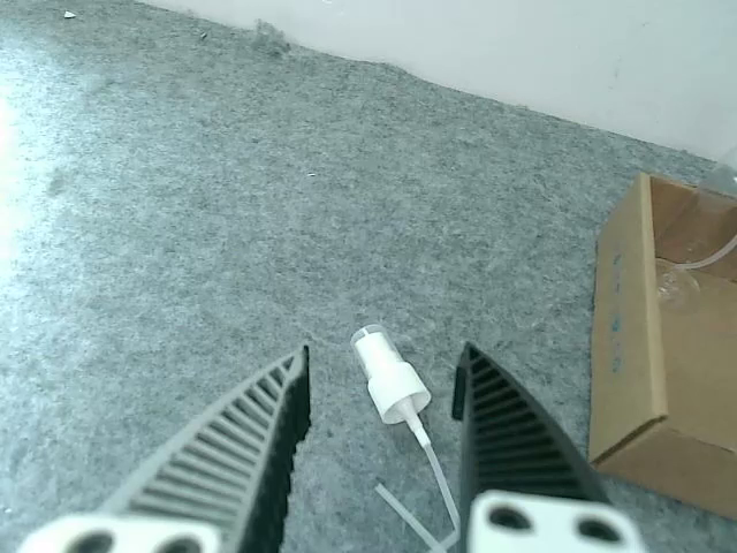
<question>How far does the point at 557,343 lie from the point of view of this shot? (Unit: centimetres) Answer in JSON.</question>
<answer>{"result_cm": 29.8}</answer>
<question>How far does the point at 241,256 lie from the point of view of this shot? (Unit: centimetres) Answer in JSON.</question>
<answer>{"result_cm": 29.9}</answer>
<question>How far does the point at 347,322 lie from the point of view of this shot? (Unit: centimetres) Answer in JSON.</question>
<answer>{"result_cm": 28.0}</answer>
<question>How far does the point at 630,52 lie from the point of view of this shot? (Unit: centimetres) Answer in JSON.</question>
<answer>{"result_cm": 40.9}</answer>
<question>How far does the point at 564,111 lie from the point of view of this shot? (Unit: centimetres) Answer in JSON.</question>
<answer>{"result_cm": 45.3}</answer>
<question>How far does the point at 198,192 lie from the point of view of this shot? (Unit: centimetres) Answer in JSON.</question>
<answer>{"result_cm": 32.1}</answer>
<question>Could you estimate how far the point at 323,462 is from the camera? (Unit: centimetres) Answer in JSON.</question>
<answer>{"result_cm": 24.1}</answer>
